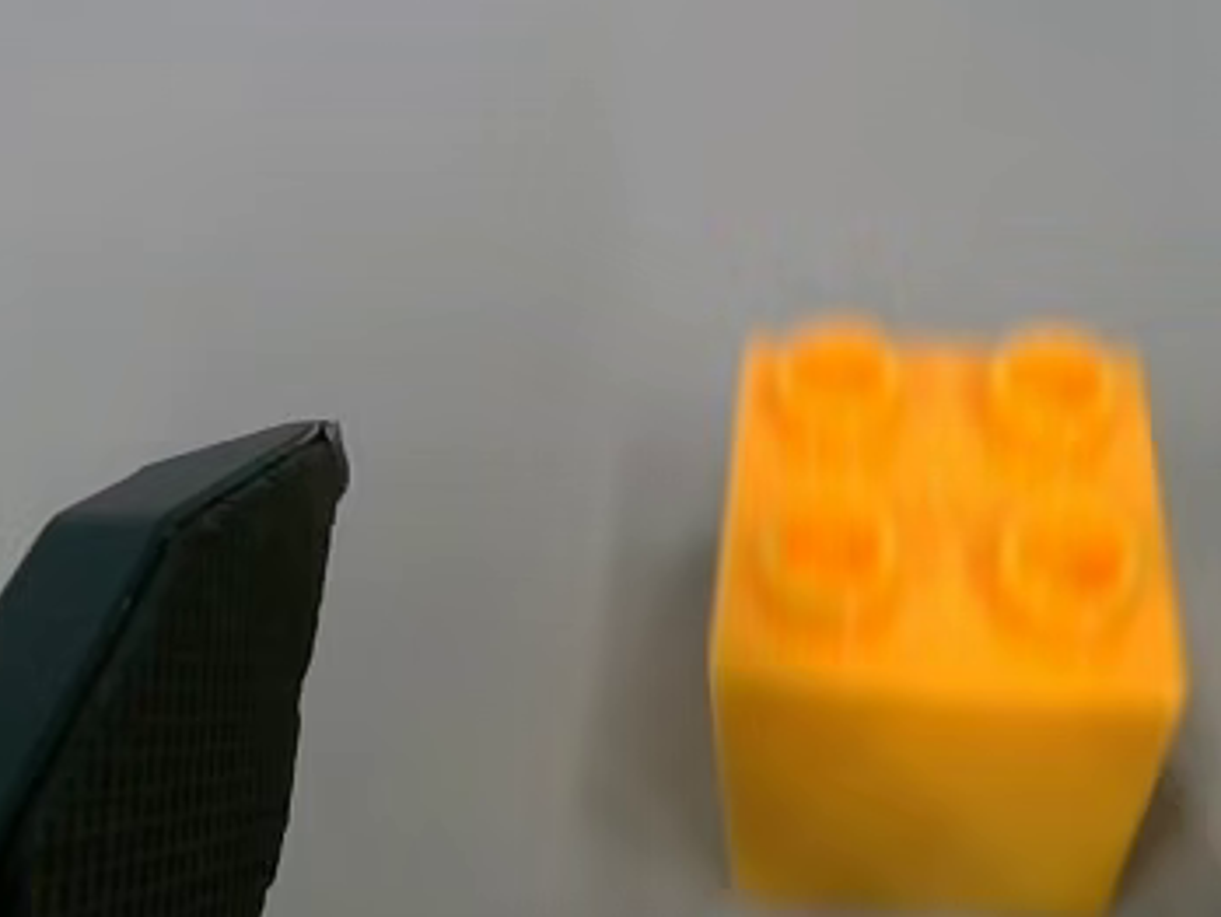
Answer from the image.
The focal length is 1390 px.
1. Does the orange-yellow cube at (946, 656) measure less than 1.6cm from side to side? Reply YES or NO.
NO
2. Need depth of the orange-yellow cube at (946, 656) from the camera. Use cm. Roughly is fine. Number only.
10
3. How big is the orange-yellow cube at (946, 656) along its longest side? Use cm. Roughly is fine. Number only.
5
